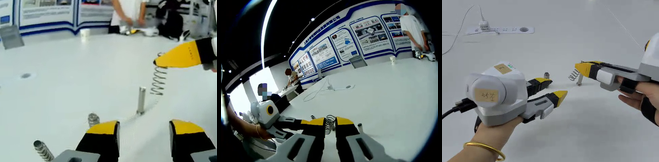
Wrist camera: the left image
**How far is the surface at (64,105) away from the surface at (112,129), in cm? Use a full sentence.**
From the surface at (64,105) to the surface at (112,129) it is 20.7 centimetres.

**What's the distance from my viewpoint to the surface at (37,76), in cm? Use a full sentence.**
The camera sees the surface at (37,76) at a depth of 39.6 centimetres.

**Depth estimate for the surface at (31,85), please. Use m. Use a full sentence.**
Along the camera's viewing axis, the surface at (31,85) is 0.344 metres out.

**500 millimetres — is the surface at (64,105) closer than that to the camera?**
yes

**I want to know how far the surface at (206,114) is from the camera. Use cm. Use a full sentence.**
In this image, the depth of the surface at (206,114) is roughly 21.5 centimetres.

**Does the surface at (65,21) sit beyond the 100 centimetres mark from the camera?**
yes

